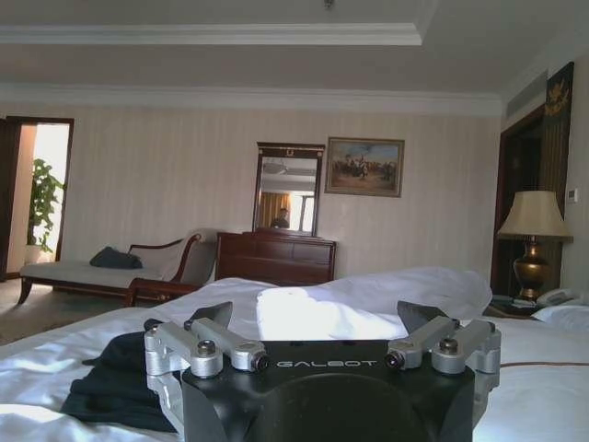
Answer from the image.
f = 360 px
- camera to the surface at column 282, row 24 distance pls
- About 2.835 m.
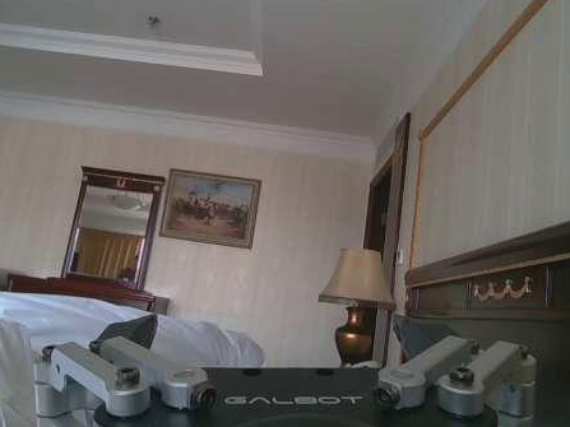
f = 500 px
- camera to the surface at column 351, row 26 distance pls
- About 2.692 m.
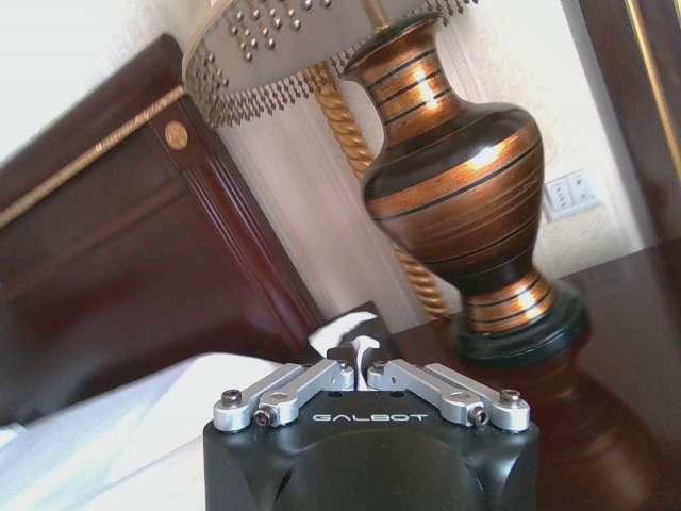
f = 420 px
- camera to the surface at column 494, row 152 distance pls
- About 0.432 m.
